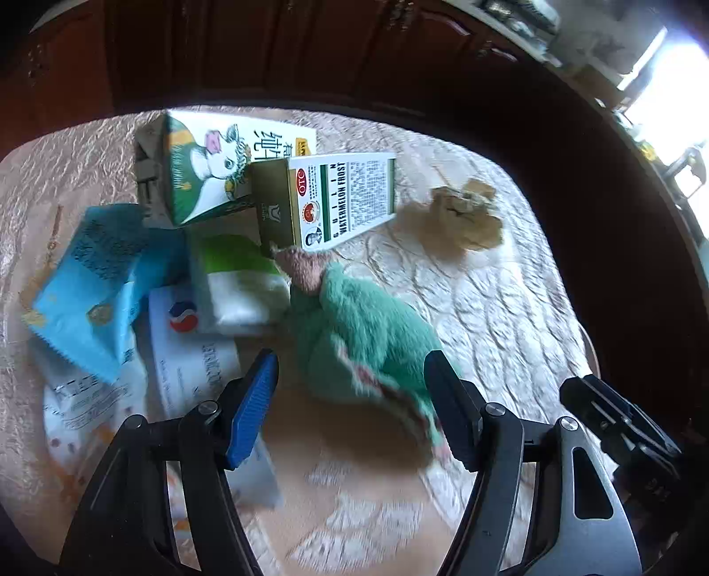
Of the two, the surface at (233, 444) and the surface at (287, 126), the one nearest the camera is the surface at (233, 444).
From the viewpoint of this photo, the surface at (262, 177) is 112 mm away.
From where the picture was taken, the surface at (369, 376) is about 106 mm away.
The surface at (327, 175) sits 124 mm from the camera.
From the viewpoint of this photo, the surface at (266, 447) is 120 mm away.
